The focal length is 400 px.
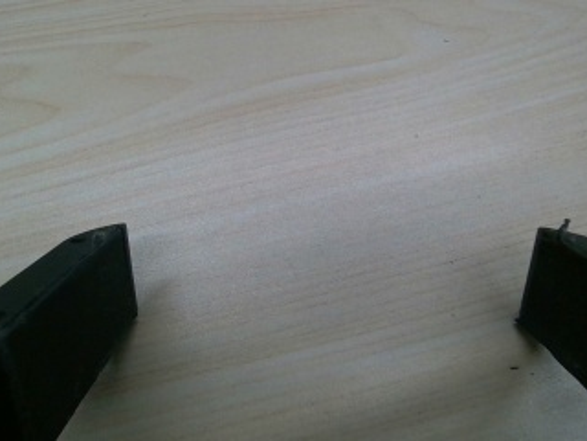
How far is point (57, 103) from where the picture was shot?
13.0 centimetres

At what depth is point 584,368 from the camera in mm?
74

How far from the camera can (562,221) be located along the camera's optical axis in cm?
11.0

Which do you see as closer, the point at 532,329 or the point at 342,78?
the point at 532,329

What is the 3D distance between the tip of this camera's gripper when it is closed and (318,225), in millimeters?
8

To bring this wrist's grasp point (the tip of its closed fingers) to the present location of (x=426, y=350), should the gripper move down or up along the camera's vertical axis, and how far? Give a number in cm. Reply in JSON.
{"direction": "down", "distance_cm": 2.3}

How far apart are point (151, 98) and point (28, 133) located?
0.04 meters

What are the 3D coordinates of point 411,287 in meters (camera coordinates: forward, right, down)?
(0.101, 0.030, 0.017)

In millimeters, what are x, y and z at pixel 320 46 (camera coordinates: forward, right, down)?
(140, 9, -61)

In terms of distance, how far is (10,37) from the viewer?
14.4 centimetres

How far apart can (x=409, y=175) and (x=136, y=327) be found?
0.09 metres

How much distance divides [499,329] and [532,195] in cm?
4.1

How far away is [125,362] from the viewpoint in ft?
0.31

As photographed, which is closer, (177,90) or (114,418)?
(114,418)

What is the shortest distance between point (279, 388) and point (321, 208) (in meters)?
0.05

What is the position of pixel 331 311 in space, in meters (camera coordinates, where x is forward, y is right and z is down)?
(0.099, 0.009, 0.023)

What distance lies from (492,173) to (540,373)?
55 mm

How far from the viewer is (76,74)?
135 millimetres

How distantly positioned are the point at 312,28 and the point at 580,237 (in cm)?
11.1

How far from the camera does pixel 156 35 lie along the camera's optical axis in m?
0.14

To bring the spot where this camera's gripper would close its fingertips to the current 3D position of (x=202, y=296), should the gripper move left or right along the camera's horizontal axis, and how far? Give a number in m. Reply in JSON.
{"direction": "left", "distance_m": 0.032}

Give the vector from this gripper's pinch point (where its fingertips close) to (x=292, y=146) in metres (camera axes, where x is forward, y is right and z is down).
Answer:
(0.008, -0.009, -0.030)

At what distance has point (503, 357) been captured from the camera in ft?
0.31

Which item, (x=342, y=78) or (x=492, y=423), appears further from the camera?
(x=342, y=78)

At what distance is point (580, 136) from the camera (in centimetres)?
12.2
